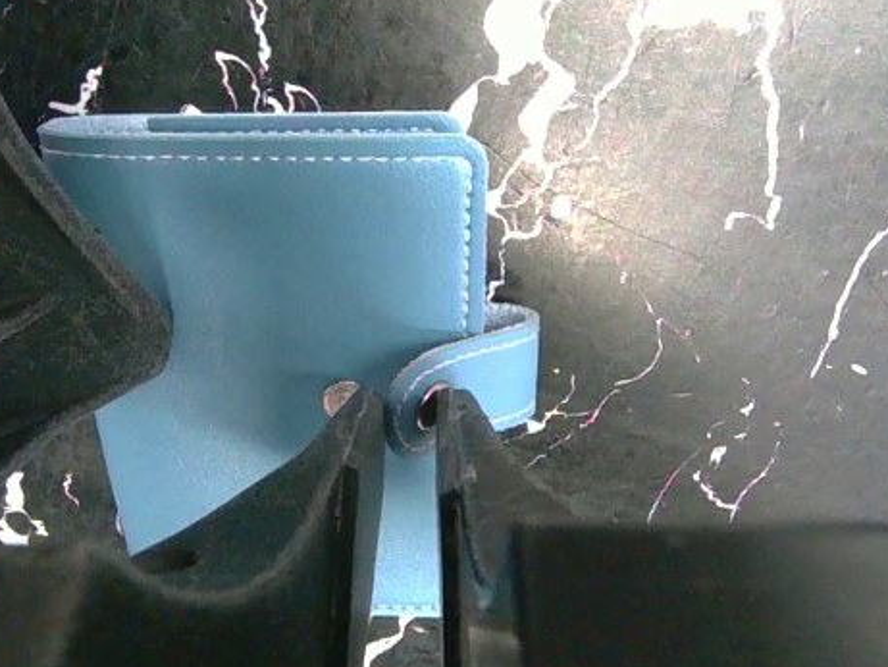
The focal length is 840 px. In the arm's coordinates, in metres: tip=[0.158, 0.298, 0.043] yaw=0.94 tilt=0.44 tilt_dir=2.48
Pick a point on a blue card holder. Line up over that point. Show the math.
Blue card holder: pixel (293, 222)
Spot straight below the gripper: (406, 391)
Offset right in the picture ≈ -0.019 m
Offset up in the picture ≈ 0.032 m
Picture right, in the arm's axes = (cos(yaw), sin(yaw)) = (cos(0.94), sin(0.94)) = (0.590, 0.808)
Picture up, in the arm's axes = (-sin(yaw), cos(yaw)) = (-0.808, 0.590)
Move = offset right * picture right + offset up * picture up = -0.019 * (0.590, 0.808) + 0.032 * (-0.808, 0.590) = (-0.037, 0.004) m
Goal = tip + move = (0.158, 0.298) + (-0.037, 0.004) = (0.121, 0.302) m
Length of the move = sqrt((-0.037)^2 + 0.004^2) = 0.037 m
Lined up already (within 0.02 m)? 0.037 >= 0.02, so no
